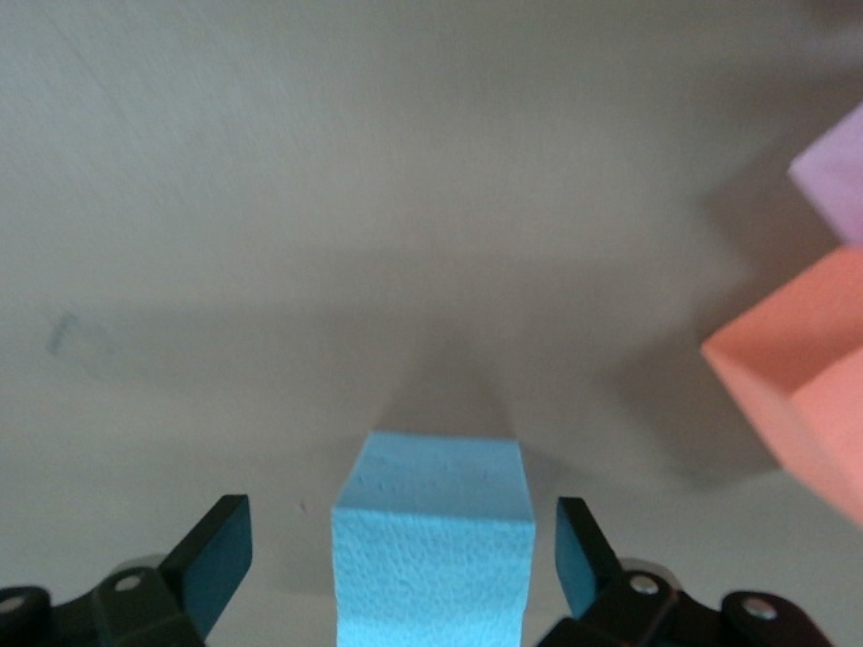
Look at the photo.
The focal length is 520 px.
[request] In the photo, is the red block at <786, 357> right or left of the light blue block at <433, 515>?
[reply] right
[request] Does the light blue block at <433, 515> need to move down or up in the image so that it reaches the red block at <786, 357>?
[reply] up
